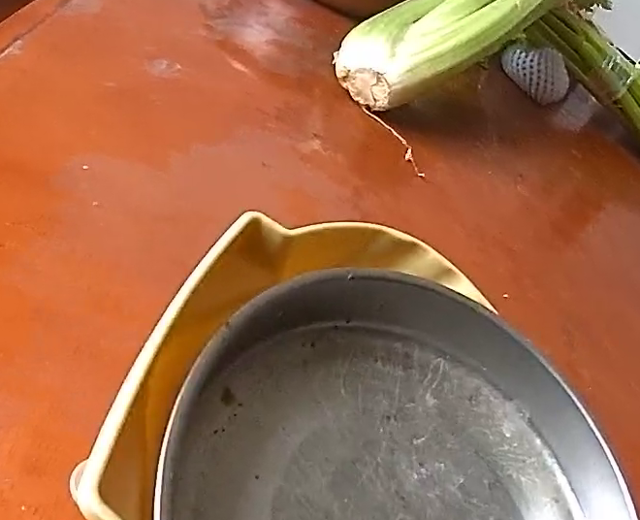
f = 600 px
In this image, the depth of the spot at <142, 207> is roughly 195 millimeters.
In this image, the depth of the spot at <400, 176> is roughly 285 millimeters.
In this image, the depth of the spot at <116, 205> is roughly 190 millimeters.
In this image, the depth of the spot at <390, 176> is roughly 280 millimeters.
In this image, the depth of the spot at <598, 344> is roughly 279 millimeters.
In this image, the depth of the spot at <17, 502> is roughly 113 millimeters.
